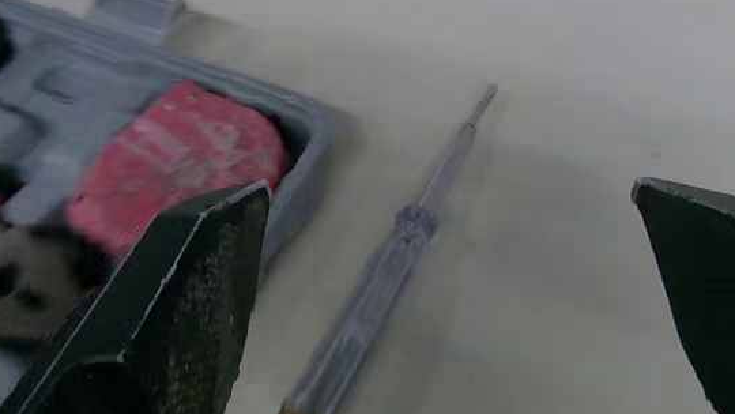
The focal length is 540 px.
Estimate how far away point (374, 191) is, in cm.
17.5
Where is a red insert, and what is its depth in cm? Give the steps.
Pixel: (199, 142)
Opposite edges: (68, 204), (264, 118)
Size in pixels = √((264 - 68)² + (204 - 118)²) = 214 px
True size ≈ 6.3 cm
Distance = focal length × true size / size in pixels = 540 × 6.3 / 214 = 15.9 cm
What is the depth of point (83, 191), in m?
0.16
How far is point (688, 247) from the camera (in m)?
0.08
